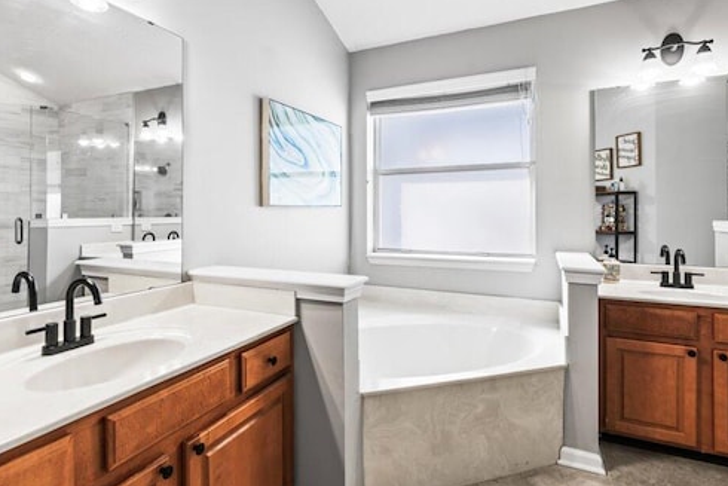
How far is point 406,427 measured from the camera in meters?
1.95

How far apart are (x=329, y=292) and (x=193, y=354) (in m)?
0.54

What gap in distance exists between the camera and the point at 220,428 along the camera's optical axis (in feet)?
4.41

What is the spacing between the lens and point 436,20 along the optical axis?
2935mm

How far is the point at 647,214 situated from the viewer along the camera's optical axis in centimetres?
277

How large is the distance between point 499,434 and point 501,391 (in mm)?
207

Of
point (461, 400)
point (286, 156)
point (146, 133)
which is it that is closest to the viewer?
point (146, 133)

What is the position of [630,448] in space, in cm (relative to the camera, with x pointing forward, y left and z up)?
(242, -141, -108)

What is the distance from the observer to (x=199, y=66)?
1.94 m

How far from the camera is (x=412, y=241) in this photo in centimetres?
342

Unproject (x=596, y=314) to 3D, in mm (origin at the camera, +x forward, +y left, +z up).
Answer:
(2177, -1133, -342)

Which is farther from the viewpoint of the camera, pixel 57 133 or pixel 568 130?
pixel 568 130

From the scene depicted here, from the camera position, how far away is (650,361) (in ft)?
7.59

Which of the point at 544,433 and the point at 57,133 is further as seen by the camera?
the point at 544,433

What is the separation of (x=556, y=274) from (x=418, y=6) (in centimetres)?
204

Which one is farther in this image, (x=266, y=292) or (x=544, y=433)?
(x=544, y=433)

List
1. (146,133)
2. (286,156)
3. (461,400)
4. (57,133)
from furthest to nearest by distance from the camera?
1. (286,156)
2. (461,400)
3. (146,133)
4. (57,133)

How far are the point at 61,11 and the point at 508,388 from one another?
2.42 metres

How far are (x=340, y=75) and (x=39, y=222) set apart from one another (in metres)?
2.44

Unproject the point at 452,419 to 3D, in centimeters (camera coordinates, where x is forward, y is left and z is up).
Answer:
(203, -40, -80)

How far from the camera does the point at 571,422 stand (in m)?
2.23

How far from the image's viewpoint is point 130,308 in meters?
1.65

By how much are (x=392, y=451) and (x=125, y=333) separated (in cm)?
122
